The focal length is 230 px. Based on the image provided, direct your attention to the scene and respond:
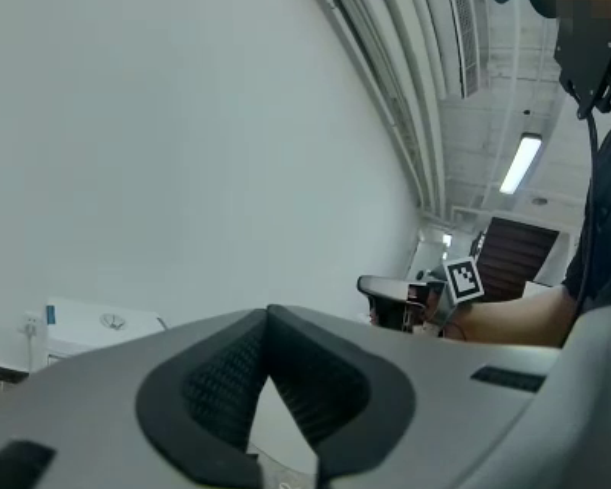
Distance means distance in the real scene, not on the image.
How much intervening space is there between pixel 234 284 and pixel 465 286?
1209mm

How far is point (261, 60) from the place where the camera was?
0.939 meters

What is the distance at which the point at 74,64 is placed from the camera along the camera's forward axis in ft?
1.215

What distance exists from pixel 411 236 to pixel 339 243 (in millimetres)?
3629

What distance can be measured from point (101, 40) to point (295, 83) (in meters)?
1.067

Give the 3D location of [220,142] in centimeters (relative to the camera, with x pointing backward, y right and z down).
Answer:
(-94.6, -39.1, -46.6)

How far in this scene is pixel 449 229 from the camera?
5.566 m

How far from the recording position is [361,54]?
1.419 meters

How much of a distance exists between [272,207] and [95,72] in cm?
111.8

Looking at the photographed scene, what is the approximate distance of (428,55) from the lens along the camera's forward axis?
4.348ft

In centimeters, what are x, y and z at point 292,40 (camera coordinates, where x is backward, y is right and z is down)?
(-103.5, -3.9, -120.3)

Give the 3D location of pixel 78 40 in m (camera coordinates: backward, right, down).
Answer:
(-0.338, -0.741, -0.634)

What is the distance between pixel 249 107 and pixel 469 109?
8.469 feet

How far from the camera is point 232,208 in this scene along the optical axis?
1143 mm

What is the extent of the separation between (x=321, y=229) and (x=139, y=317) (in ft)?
4.885

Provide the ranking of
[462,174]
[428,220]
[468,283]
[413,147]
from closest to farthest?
[468,283]
[413,147]
[462,174]
[428,220]

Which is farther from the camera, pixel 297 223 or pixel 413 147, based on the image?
pixel 413 147

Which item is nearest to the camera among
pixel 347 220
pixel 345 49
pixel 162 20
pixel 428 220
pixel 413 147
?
pixel 162 20

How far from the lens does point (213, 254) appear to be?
1143 mm

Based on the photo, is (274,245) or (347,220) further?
(347,220)

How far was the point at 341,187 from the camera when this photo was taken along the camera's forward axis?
1.984 m

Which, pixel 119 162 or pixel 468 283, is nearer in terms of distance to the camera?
pixel 468 283

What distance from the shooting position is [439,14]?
101.0 cm
